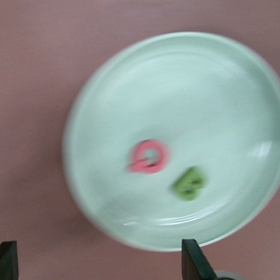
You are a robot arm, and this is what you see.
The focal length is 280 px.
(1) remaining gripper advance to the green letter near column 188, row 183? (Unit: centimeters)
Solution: 10.7cm.
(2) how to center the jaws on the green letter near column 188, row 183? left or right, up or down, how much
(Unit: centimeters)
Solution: Right by 8.0cm and up by 0.9cm.
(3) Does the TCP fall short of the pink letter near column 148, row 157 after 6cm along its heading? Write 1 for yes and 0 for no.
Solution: 1
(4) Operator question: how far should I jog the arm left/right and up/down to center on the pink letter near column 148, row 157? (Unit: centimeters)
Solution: Right by 4.0cm and up by 3.5cm.
